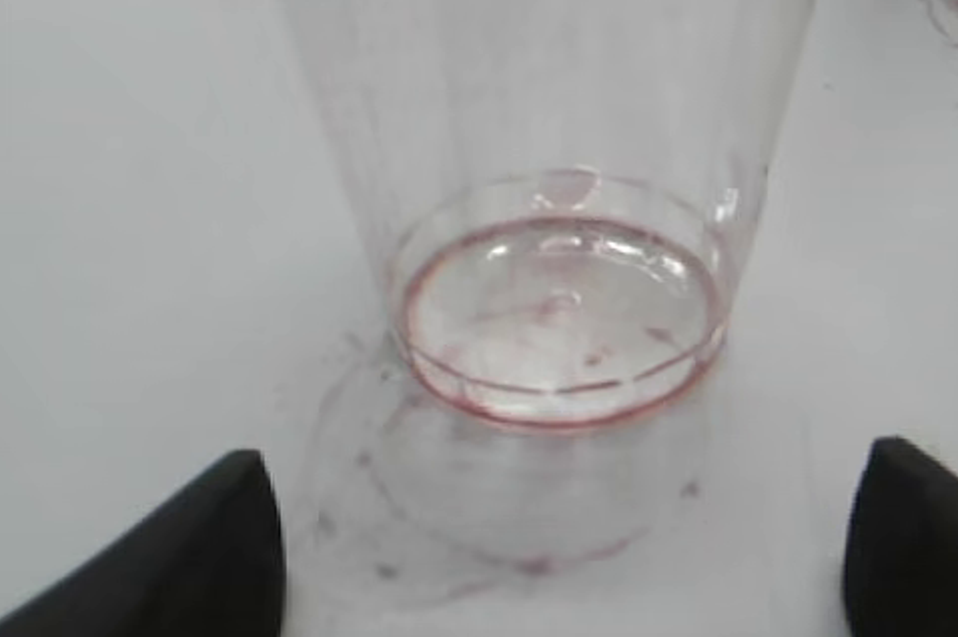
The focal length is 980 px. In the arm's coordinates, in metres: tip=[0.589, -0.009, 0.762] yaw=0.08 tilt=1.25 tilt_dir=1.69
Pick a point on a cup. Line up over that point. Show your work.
Cup: at (556, 261)
Going straight down, the gripper lands at: (574, 559)
Gap right in the image ≈ -0.002 m
Gap up in the image ≈ 0.055 m
Image right, in the arm's axes = (cos(yaw), sin(yaw)) = (cos(0.08), sin(0.08)) = (0.997, 0.080)
Image up, in the arm's axes = (-sin(yaw), cos(yaw)) = (-0.080, 0.997)
Move = gap right × image right + gap up × image up = -0.002 × (0.997, 0.080) + 0.055 × (-0.080, 0.997) = (-0.006, 0.055) m
Goal = tip + move = (0.589, -0.009) + (-0.006, 0.055) = (0.583, 0.046) m
Length of the move = √((-0.006)² + 0.055²) = 0.055 m
Lined up before moving (within 0.02 m)? 0.055 ≥ 0.02, so no
